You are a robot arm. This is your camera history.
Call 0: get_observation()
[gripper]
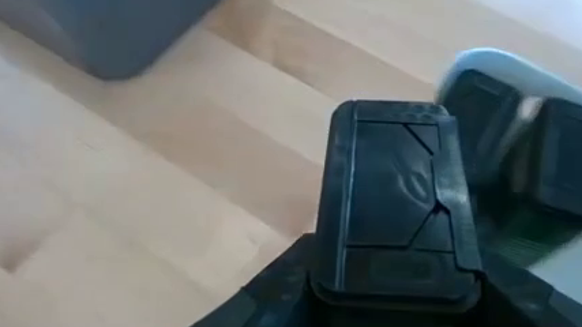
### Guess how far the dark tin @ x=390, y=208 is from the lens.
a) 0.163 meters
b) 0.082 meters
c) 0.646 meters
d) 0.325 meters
b

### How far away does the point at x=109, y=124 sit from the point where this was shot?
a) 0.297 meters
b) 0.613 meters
a

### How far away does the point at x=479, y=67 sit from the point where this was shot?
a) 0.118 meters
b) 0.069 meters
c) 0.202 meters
c

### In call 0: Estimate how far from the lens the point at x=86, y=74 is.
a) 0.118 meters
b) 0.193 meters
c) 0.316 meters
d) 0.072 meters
c

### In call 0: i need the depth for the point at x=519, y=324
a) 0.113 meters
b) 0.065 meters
b

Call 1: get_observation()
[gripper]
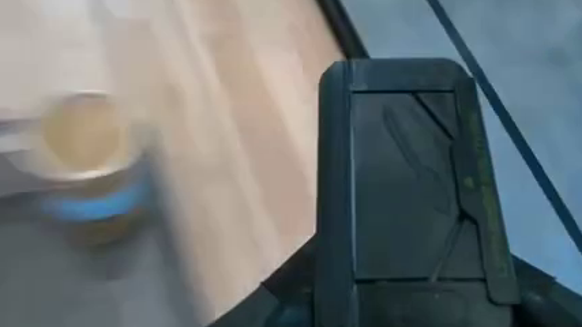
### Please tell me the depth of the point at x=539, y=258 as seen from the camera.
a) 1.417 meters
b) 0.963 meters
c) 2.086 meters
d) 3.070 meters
a

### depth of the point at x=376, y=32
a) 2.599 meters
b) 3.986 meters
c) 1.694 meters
c

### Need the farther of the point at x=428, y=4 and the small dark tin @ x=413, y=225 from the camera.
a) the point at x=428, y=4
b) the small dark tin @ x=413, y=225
a

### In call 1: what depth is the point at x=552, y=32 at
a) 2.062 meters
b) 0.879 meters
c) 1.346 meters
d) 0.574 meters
a

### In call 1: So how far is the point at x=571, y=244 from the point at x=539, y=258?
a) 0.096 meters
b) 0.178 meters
b

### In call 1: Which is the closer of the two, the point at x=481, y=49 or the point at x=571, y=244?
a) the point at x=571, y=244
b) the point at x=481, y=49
a

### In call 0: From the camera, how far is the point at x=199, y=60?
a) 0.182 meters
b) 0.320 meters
b

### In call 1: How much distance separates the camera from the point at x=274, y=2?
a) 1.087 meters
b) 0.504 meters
b

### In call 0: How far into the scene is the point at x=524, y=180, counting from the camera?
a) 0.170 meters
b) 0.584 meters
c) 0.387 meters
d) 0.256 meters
a

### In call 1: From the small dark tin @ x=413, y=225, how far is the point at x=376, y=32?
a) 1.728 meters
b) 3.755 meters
a

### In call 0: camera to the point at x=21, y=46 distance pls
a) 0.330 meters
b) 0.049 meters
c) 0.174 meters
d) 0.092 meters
a

